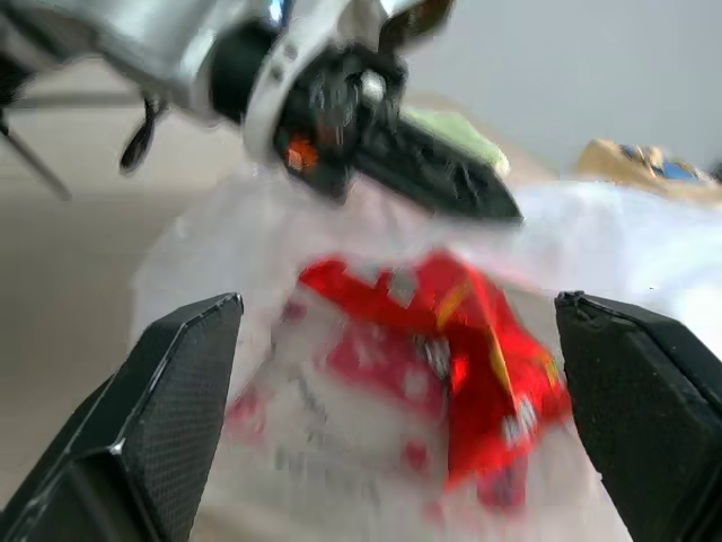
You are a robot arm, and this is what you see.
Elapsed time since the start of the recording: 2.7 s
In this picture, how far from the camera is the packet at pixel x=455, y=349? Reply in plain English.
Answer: The photo places the packet at pixel x=455, y=349 at a depth of 24.0 cm.
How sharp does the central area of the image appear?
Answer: The central area appears noticeably blurred.
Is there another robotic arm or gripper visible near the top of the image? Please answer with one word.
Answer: Yes
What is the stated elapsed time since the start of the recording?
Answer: The stated elapsed time is 2.7 seconds.
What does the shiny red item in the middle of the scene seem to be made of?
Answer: Thin, flexible plastic or foil
